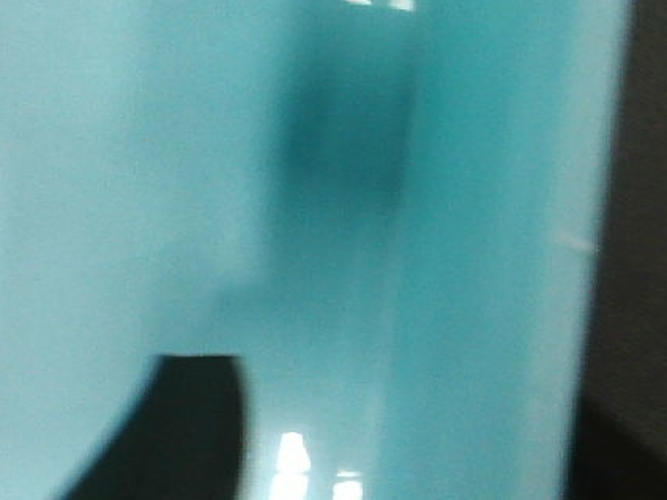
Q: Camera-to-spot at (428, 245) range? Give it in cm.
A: 16
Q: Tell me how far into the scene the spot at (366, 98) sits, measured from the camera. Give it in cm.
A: 17
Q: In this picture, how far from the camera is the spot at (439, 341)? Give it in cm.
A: 15
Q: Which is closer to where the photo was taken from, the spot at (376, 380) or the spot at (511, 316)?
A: spot at (511, 316)
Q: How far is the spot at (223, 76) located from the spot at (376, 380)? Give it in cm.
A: 8
